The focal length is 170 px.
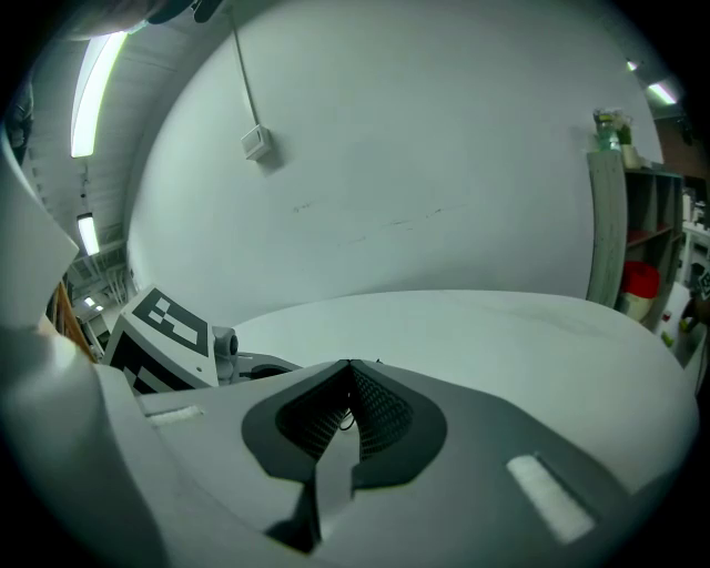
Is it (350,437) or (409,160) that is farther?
(409,160)

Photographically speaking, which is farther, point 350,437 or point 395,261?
point 395,261

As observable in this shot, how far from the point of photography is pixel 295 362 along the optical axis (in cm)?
30.6

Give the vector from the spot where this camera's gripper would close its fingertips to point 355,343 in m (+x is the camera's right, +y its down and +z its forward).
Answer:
(0.010, 0.065, 0.205)

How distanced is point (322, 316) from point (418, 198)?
40.8 centimetres

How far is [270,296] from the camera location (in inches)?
25.48

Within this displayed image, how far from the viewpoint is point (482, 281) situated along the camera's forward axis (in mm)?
411

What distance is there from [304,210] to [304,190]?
0.059m

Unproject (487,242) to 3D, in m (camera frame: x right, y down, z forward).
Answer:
(0.354, -0.104, 0.371)

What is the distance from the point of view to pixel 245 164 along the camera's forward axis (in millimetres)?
455

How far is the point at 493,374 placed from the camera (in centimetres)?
15.5

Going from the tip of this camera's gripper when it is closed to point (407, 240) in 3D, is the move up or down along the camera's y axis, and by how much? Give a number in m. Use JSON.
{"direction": "up", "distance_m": 0.164}

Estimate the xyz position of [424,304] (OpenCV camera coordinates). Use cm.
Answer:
(15.6, 5.1, 35.5)

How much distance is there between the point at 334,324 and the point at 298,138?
53.5 cm

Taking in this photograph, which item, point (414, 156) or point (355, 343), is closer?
point (355, 343)

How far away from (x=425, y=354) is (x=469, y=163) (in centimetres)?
44.5

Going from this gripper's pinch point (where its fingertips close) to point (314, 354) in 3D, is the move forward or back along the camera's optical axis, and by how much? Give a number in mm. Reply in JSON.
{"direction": "forward", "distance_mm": 208}

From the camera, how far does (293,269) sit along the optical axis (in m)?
0.563

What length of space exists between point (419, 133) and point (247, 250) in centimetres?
68.0

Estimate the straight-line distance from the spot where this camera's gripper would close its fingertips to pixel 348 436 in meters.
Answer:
0.131

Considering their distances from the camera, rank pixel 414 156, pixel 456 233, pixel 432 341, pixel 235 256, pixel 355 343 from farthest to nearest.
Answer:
pixel 235 256 → pixel 456 233 → pixel 414 156 → pixel 355 343 → pixel 432 341

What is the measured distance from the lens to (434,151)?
0.327 metres

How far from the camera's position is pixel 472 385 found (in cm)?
15.6

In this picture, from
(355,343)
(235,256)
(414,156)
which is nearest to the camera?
(355,343)

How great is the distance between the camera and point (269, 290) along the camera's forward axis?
63.4 centimetres

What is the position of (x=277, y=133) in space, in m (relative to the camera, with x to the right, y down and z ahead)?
(-0.235, -0.458, 0.392)

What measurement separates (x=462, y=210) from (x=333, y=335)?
0.438 m
